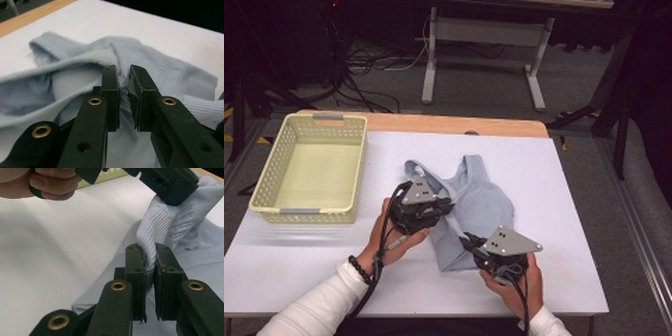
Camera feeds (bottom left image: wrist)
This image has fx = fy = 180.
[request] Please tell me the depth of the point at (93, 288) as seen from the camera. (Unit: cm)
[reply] 19.6
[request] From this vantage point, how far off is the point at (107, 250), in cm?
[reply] 23.5
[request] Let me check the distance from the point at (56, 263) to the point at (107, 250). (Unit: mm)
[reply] 64
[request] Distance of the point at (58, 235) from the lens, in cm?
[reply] 25.0
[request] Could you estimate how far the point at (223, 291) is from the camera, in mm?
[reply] 192
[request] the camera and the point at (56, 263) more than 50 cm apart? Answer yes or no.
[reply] No
